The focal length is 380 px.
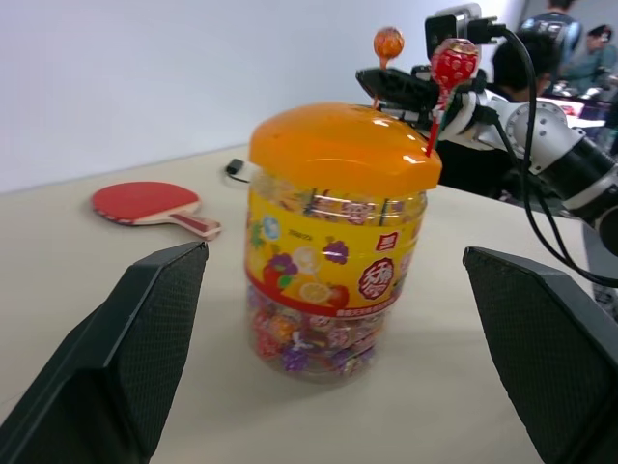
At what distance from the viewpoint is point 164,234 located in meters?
0.49

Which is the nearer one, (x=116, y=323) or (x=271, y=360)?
(x=116, y=323)

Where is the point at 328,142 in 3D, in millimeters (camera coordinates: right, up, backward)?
(12, 55, -230)

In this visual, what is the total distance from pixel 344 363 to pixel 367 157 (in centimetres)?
16.8

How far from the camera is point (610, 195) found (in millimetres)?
344

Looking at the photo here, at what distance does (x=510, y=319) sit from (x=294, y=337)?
22.3 centimetres

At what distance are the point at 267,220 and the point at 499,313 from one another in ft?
0.62

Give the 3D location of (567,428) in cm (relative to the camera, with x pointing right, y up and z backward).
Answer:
(4.3, -3.3, -6.3)

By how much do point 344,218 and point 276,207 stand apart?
0.05m

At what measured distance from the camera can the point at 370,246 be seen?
0.810 feet

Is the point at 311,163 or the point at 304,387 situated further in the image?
the point at 304,387

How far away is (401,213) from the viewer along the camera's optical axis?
242mm

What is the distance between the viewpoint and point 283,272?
0.27 metres

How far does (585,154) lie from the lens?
348 millimetres

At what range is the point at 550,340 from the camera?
0.07 meters

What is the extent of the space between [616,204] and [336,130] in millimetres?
288

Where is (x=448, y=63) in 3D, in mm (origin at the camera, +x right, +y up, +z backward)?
(82, 100, -222)

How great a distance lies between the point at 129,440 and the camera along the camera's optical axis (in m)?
0.06

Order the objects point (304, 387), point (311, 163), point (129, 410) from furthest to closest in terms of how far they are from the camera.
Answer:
1. point (304, 387)
2. point (311, 163)
3. point (129, 410)

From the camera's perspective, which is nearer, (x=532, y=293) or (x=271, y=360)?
(x=532, y=293)

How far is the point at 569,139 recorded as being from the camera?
351 millimetres

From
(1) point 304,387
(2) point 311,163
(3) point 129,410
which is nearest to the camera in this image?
(3) point 129,410

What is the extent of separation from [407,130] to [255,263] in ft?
0.47
